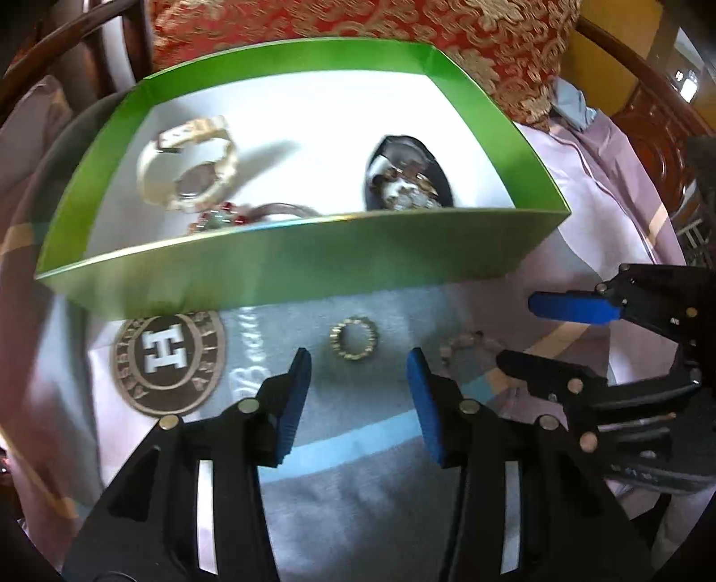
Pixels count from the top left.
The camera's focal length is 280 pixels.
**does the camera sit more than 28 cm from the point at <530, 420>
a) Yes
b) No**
b

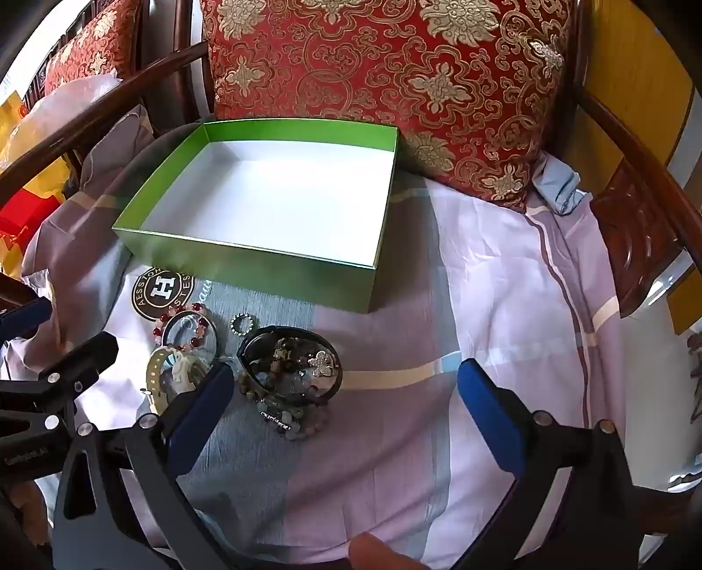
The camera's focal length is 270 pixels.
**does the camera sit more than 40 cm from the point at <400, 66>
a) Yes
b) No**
b

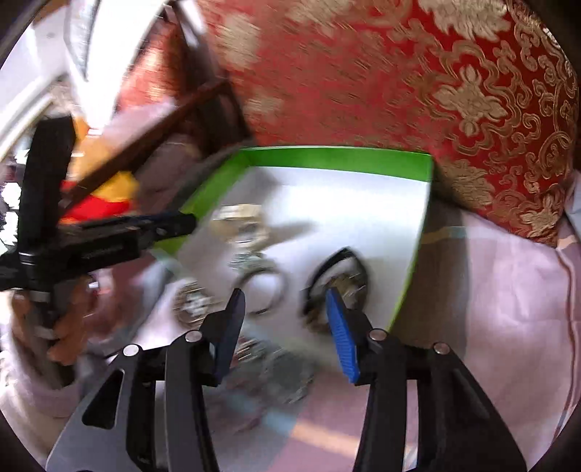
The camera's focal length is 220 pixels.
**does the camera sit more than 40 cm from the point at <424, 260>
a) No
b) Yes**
a

